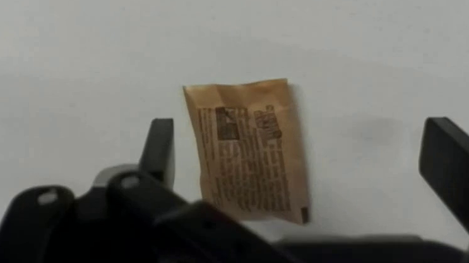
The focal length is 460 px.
Query: To pick up the brown sachet, how wide is it across, in inches? Roughly is fine. Return JSON.
Result: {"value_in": 2}
Query: Can you tell how far the brown sachet is from the camera, in inches? Roughly is fine. Return JSON.
Result: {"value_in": 8}
